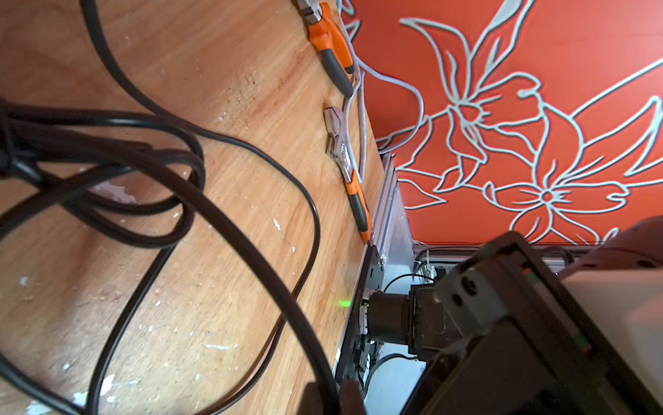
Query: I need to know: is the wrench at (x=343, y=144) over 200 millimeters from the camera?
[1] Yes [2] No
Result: [1] Yes
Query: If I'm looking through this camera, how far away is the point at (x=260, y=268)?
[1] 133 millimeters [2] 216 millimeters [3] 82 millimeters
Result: [3] 82 millimeters
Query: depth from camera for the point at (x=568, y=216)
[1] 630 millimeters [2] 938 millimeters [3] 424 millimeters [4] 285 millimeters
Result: [1] 630 millimeters
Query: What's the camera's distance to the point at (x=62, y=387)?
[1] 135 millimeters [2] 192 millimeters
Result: [1] 135 millimeters
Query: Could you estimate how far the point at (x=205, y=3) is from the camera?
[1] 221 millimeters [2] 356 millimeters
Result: [1] 221 millimeters
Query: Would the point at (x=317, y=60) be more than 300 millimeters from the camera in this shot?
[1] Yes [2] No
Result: [1] Yes
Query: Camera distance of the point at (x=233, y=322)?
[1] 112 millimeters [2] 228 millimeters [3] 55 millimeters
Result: [2] 228 millimeters
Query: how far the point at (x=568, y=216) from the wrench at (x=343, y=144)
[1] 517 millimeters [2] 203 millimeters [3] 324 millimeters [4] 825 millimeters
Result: [1] 517 millimeters
